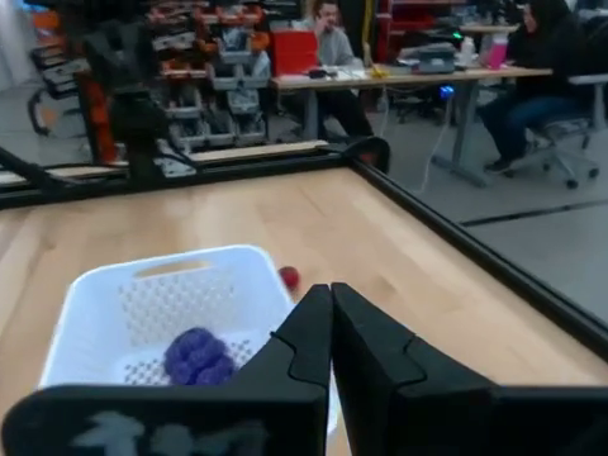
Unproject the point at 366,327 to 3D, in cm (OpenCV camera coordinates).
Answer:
(1.2, 1.9, 7.7)

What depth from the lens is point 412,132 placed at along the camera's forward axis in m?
4.034

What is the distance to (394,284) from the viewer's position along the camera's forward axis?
44.1 cm

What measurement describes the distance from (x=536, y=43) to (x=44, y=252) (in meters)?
3.111

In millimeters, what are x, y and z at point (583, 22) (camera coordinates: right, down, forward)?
(1762, -1301, 2643)

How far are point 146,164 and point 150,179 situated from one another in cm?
2.6

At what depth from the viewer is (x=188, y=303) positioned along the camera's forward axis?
0.347 m

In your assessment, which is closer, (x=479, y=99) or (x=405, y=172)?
(x=405, y=172)

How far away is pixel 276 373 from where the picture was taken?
0.195 feet

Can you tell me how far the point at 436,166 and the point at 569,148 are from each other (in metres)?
1.209

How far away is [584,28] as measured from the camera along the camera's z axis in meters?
2.647

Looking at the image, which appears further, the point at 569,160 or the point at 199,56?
the point at 569,160

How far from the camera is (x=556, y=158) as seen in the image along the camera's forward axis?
10.173ft

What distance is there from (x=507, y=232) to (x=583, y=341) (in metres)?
2.194

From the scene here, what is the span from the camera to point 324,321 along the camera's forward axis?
0.261ft

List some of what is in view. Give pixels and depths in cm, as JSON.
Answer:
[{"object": "container", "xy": [175, 310], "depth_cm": 34.5}]

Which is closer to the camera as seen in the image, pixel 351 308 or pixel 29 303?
pixel 351 308

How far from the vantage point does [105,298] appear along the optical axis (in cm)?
31.5
